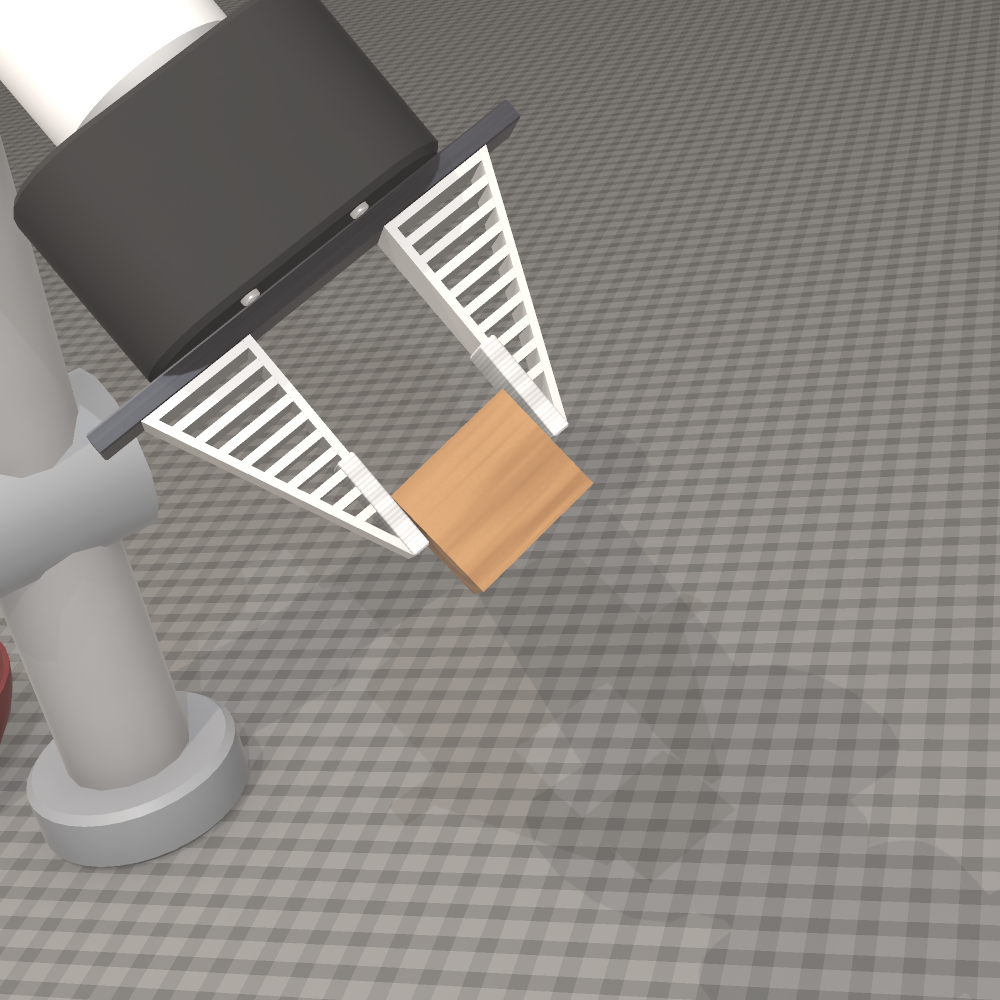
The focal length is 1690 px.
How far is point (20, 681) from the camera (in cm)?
106.6
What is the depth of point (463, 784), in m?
0.882
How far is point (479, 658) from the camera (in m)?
0.983
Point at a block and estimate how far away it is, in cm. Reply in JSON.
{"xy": [490, 492], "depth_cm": 41.8}
